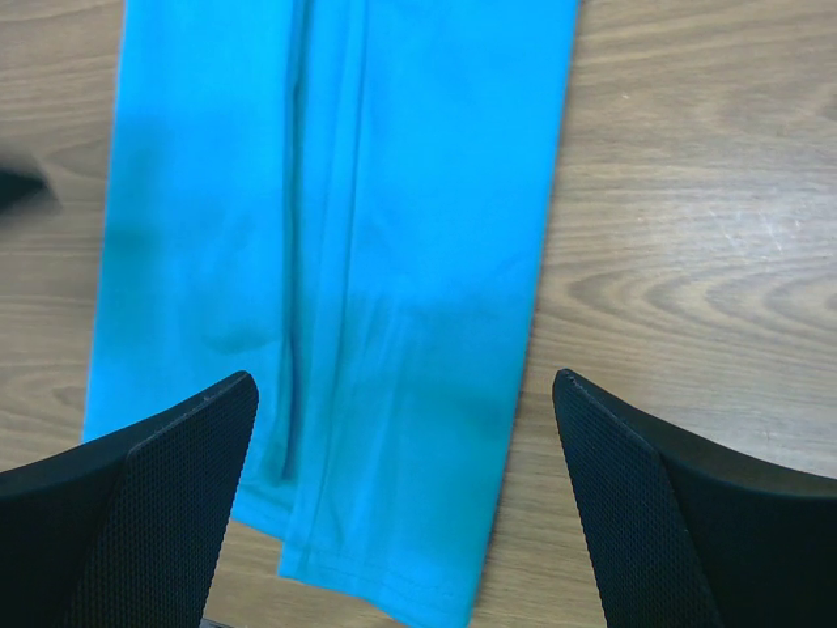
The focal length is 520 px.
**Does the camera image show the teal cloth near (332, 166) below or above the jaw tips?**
In the camera image, the teal cloth near (332, 166) is above the jaw tips.

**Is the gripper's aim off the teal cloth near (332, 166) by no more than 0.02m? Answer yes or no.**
no

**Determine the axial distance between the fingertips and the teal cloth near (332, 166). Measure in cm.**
12.2cm or so.

